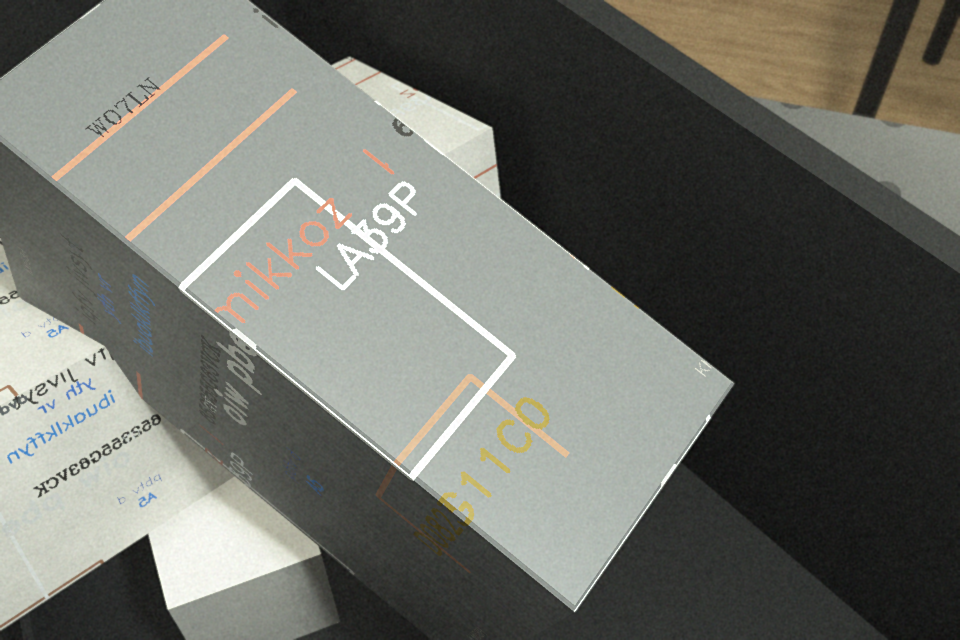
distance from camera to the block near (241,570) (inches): 13.4
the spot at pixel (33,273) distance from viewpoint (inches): 11.7
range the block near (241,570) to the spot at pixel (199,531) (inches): 0.7
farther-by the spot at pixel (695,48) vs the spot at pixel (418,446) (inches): 62.2
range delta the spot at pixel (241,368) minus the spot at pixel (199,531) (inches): -4.0
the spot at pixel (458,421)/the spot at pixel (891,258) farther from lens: spot at pixel (891,258)
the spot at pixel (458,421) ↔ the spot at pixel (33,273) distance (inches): 5.1
